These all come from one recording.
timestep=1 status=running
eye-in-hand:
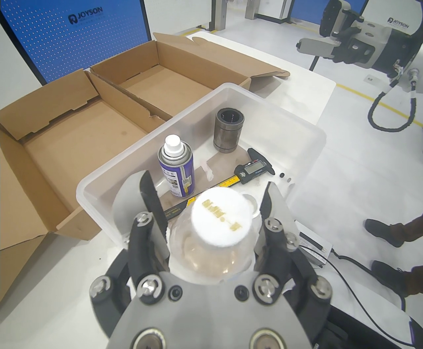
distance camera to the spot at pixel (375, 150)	135 centimeters.
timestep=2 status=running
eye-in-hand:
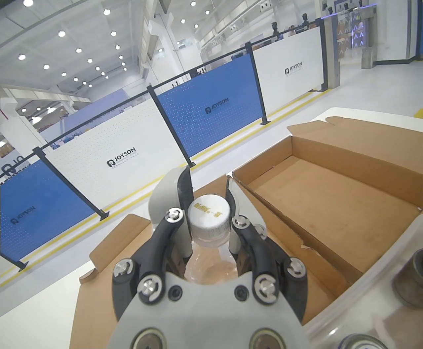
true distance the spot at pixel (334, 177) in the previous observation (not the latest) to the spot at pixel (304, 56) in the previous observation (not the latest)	229 centimeters.
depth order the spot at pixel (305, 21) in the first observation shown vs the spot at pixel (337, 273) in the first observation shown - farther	The spot at pixel (305, 21) in the first observation shown.
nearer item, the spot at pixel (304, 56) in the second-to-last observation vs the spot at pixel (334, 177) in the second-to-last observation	The spot at pixel (334, 177) in the second-to-last observation.
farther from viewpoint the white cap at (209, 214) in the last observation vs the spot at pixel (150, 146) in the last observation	The spot at pixel (150, 146) in the last observation.
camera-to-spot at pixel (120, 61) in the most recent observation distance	404 centimeters.
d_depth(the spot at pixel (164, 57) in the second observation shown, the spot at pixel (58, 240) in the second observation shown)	130 centimeters.
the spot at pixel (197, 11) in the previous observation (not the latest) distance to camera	240 centimeters.
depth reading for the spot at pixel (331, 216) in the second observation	30 centimeters.
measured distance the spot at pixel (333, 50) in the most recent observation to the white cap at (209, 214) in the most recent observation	367 centimeters.
